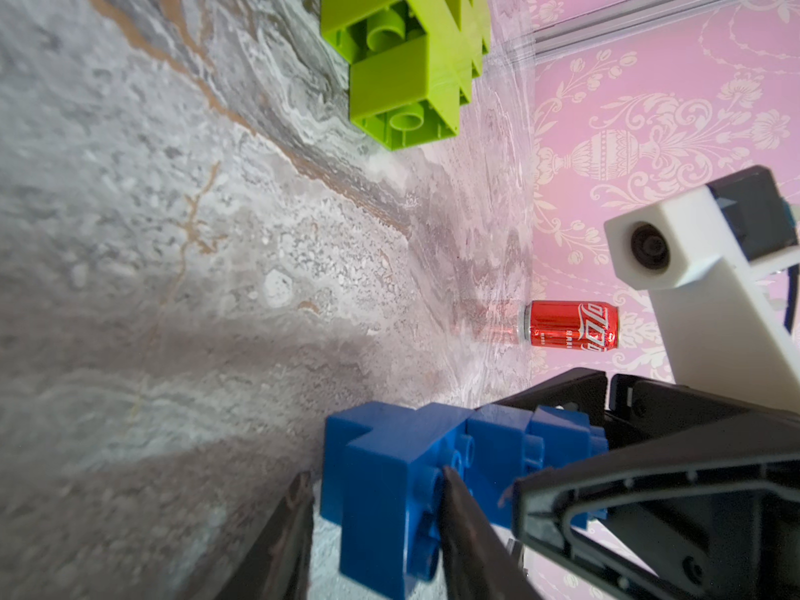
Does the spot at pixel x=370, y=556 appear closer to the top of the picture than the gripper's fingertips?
no
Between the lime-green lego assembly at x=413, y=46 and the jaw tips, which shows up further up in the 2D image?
the lime-green lego assembly at x=413, y=46
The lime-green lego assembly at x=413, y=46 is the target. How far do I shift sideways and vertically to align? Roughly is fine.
11 mm to the right; 106 mm up
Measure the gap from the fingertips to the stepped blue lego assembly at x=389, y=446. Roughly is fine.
13 mm
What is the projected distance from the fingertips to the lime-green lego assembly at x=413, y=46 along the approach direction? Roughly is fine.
70 mm
